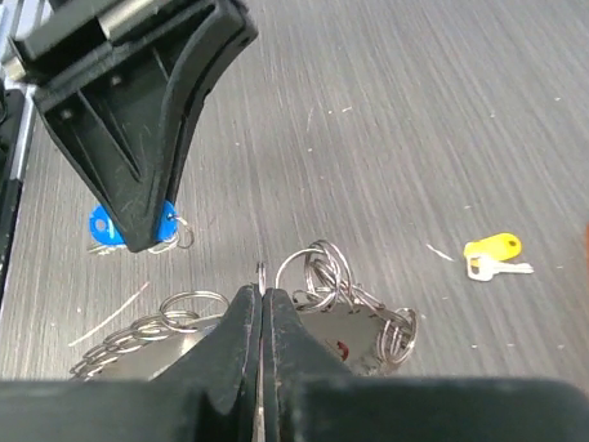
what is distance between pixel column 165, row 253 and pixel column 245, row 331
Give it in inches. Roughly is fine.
approximately 14 inches
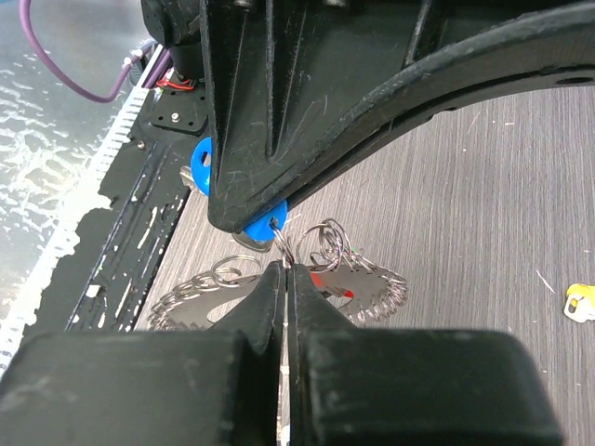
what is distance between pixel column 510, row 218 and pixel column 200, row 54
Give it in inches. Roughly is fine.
approximately 15 inches
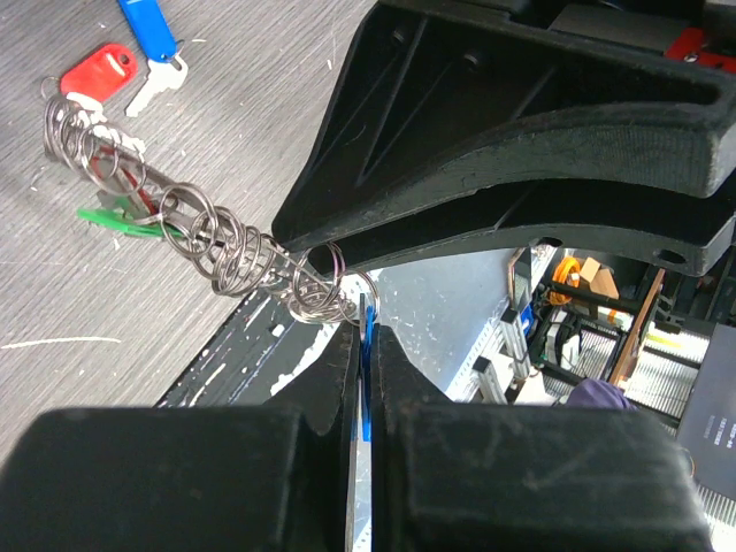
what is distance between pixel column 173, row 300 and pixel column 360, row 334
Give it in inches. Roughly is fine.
approximately 11 inches
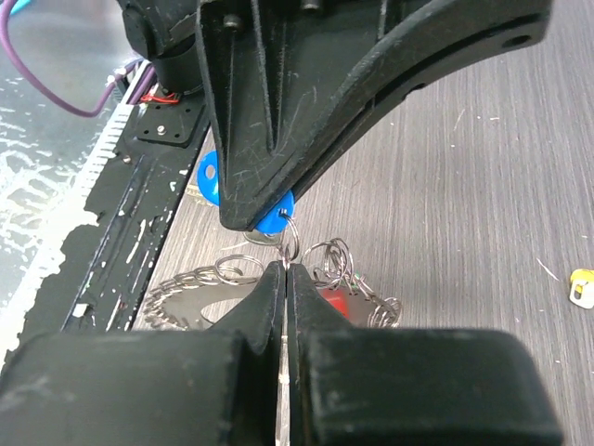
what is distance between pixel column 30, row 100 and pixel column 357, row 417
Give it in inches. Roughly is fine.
approximately 24 inches
